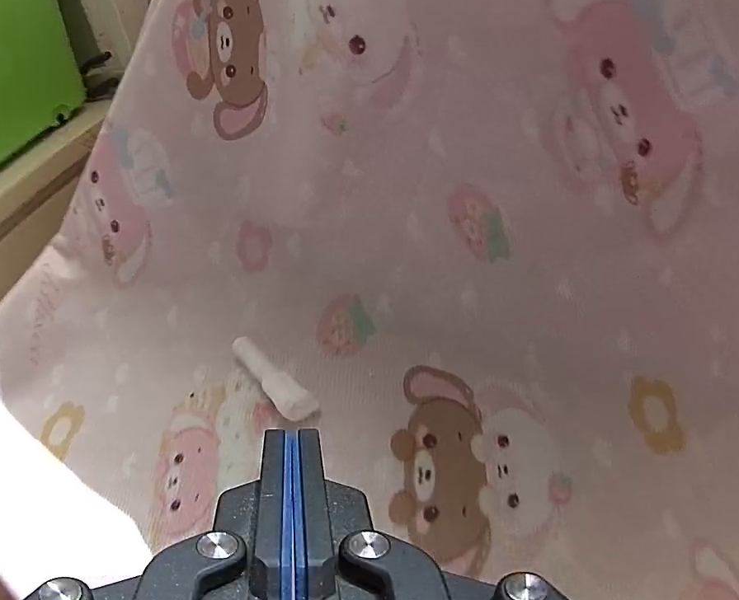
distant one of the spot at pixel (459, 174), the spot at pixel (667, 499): The spot at pixel (459, 174).
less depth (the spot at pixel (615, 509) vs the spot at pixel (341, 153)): The spot at pixel (615, 509).
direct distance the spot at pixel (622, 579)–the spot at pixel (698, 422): 7.4 cm.
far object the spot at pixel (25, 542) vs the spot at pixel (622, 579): The spot at pixel (25, 542).
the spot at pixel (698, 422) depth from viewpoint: 17.3 cm.
